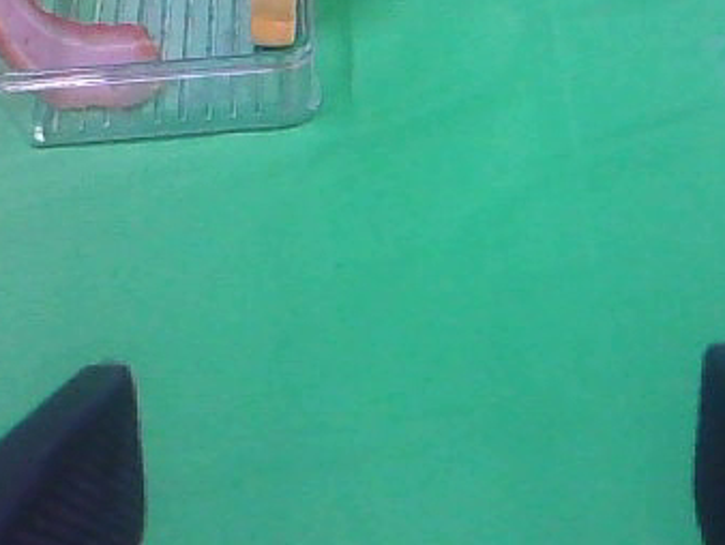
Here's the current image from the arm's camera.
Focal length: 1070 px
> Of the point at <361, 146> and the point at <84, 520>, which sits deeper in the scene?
point at <361, 146>
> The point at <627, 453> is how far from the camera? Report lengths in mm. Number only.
371
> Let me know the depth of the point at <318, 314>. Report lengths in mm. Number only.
407
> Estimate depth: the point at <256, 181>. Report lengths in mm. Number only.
443
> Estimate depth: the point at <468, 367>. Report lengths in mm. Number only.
392
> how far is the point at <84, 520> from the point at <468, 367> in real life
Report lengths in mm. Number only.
295
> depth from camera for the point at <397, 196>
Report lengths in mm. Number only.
434
